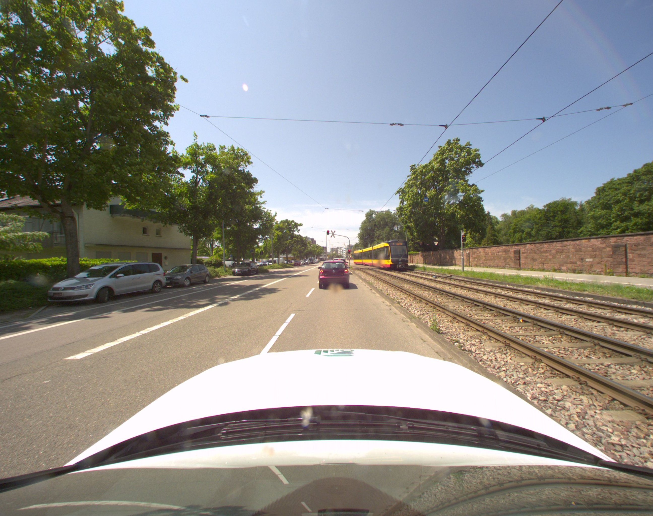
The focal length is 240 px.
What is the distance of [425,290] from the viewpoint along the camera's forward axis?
11.7 metres

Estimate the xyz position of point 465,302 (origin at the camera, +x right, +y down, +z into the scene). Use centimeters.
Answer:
(466, 157, 847)

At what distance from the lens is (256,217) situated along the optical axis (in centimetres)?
3106

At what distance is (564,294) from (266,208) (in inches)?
1324

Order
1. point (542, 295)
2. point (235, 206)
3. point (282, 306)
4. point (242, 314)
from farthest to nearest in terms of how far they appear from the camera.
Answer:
point (235, 206), point (542, 295), point (282, 306), point (242, 314)

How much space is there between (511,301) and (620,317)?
10.2 ft

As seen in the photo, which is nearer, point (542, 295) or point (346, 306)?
point (346, 306)

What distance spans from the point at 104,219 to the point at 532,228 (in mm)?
95983

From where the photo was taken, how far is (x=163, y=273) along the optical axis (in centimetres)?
1392

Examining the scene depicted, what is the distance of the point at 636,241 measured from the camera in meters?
11.7

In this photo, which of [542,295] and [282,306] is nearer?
[282,306]

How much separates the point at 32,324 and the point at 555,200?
96595mm

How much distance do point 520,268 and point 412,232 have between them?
783 inches

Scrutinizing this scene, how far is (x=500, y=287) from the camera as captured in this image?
1138cm

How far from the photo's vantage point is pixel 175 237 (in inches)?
1176

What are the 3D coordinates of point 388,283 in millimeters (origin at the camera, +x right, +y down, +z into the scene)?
(3436, 1612, 14593)

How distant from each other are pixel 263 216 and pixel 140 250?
14726 millimetres

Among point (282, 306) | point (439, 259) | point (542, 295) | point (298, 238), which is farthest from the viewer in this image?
point (298, 238)

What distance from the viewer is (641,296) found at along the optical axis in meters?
6.93

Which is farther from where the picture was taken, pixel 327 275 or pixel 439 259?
pixel 439 259

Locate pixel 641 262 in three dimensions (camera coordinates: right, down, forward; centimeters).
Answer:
(1461, 27, 1150)

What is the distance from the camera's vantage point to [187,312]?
7.22m

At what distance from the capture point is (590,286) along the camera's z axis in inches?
354
